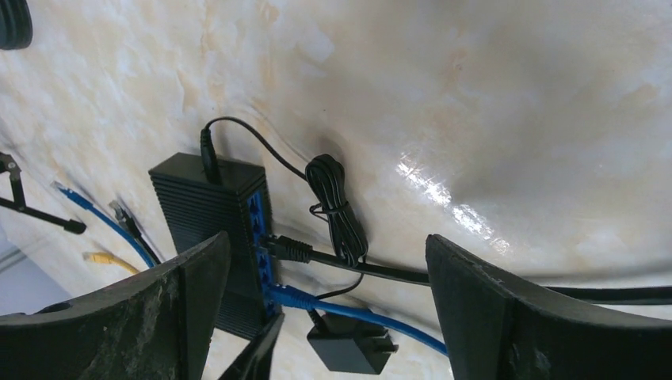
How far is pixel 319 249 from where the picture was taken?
223mm

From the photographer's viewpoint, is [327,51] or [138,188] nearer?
[327,51]

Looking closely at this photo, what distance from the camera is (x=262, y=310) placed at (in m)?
0.242

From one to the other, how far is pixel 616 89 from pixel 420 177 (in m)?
0.075

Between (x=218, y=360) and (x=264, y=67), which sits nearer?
(x=264, y=67)

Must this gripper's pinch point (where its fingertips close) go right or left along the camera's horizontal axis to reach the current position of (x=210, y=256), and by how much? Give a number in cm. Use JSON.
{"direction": "left", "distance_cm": 4.1}

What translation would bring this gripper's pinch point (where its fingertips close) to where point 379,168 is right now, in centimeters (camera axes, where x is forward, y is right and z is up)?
(1.5, 2.4, 3.2)

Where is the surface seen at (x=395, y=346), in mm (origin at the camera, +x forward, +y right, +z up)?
(236, 41, -107)

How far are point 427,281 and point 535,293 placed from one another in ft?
0.344

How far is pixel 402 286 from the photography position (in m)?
0.203

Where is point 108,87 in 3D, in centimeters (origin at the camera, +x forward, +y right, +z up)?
(24.3, -16.4, 7.5)

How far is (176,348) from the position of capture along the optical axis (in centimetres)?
9.6

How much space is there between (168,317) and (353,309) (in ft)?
0.498

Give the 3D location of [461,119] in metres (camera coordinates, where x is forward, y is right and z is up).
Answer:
(0.132, 0.048, 0.028)

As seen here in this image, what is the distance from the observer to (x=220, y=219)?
0.671ft

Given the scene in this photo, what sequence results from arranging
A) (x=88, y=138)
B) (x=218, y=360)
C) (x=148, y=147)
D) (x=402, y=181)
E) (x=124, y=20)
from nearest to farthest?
(x=402, y=181)
(x=124, y=20)
(x=148, y=147)
(x=88, y=138)
(x=218, y=360)

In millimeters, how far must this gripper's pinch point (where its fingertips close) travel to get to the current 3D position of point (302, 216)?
66

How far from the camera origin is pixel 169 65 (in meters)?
0.198

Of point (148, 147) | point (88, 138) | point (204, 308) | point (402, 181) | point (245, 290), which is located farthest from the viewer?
point (88, 138)

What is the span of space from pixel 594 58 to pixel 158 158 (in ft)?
0.877

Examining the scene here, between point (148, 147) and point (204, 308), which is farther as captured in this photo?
point (148, 147)

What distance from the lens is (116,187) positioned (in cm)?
32.9

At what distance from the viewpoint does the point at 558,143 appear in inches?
4.73

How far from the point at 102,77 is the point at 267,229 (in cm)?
16.1

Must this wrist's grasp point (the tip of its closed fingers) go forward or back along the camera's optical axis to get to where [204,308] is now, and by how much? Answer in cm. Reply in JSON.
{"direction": "back", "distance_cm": 3.3}

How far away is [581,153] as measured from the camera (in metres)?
0.118
